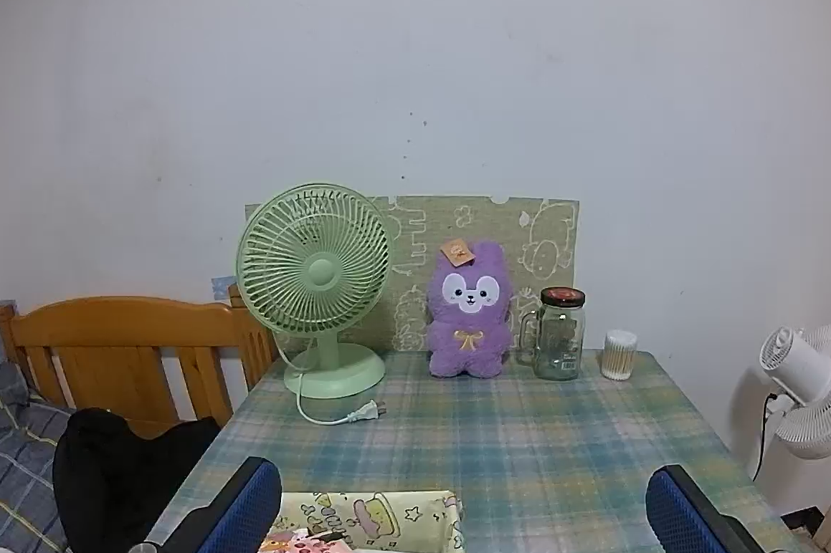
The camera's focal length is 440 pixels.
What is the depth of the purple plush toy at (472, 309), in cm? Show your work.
Real span ≈ 12.5 cm
Endpoints: (429, 309), (507, 309)
Span in the image = 507 - 429 = 78 px
Depth = focal length · real span / span in the image = 440 · 12.5 / 78 = 70.5 cm
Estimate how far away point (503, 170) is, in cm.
70.3
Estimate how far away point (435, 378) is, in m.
0.72
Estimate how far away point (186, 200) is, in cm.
69.0
